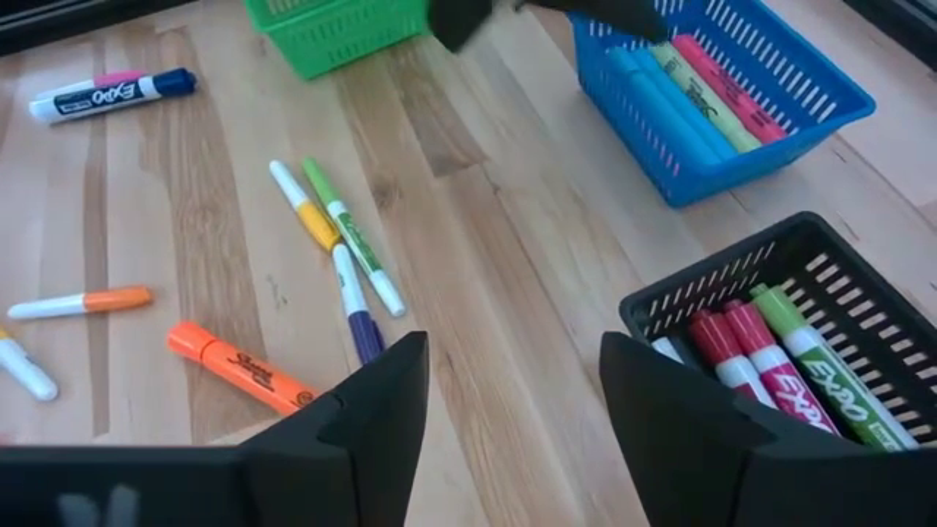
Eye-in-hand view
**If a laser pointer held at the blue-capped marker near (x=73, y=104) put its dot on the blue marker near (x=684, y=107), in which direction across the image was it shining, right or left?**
right

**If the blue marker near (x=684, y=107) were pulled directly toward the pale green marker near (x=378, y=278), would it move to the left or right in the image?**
left

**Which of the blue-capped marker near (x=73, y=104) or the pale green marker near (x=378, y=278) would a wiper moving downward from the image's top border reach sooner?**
the blue-capped marker

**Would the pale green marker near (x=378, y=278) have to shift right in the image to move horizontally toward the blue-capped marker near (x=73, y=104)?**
no

